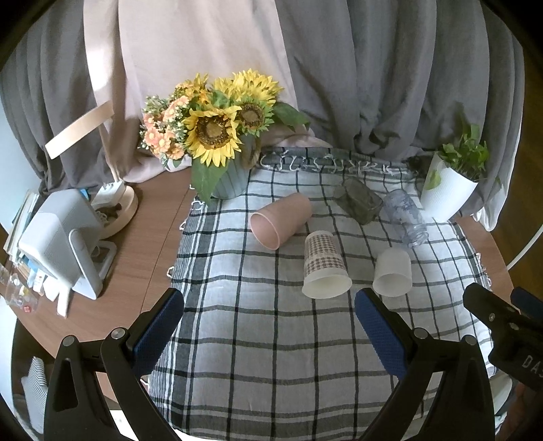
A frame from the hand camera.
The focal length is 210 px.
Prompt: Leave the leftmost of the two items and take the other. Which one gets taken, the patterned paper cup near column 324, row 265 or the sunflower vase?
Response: The patterned paper cup

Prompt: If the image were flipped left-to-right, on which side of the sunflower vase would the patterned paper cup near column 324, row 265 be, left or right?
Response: Left

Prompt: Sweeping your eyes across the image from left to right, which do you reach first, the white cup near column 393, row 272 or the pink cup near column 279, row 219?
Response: The pink cup

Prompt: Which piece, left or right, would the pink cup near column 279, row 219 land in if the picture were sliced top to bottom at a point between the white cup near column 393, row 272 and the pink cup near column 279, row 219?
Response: Left

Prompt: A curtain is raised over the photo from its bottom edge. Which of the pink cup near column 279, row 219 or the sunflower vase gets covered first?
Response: The pink cup

